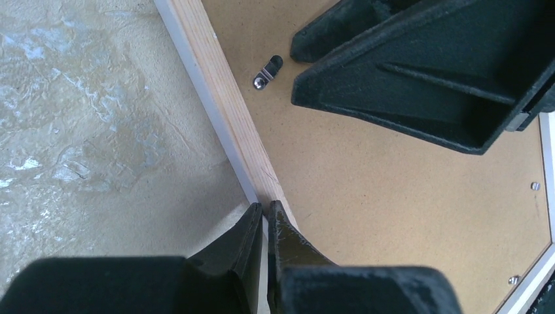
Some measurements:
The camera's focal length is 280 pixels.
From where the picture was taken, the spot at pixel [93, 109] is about 12.6 centimetres away.
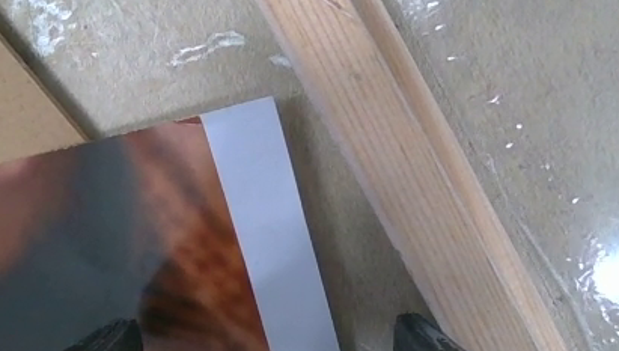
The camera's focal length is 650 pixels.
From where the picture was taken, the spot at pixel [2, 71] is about 14.4 centimetres away.
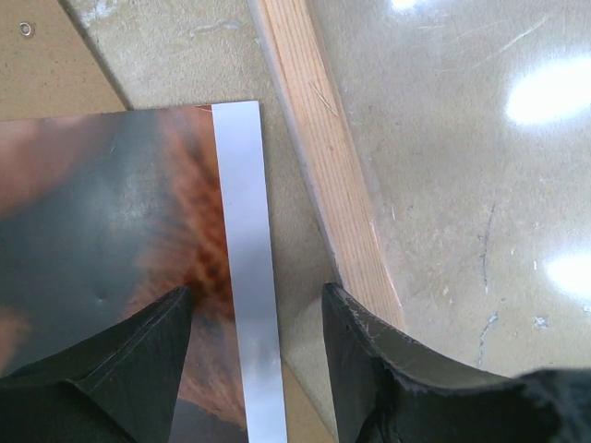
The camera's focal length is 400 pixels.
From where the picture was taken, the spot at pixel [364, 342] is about 8.8 centimetres away.
